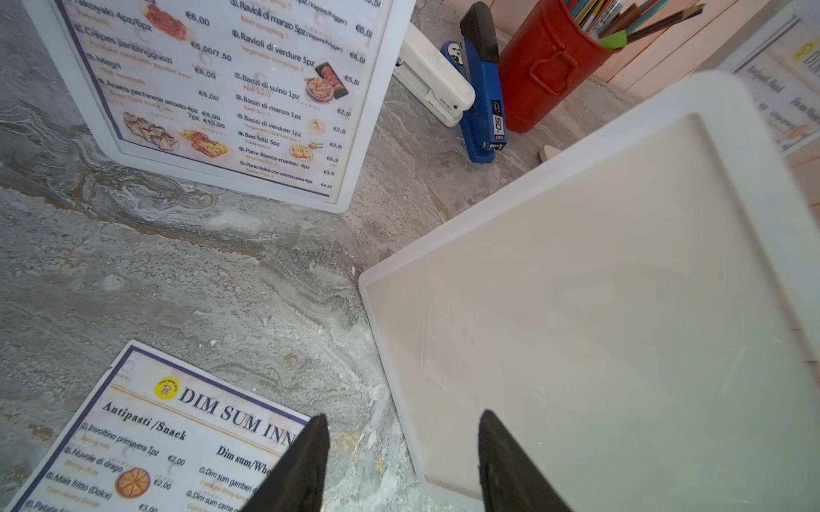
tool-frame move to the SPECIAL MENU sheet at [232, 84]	left by 95 mm, up by 99 mm and forward by 124 mm
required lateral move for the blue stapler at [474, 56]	right
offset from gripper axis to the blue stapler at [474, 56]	right by 77 mm and up by 133 mm
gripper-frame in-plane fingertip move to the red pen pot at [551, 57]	right by 145 mm and up by 128 mm
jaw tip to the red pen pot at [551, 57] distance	334 mm
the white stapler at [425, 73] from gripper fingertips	304 mm
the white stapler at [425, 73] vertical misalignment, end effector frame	up by 116 mm
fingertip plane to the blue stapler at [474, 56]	304 mm
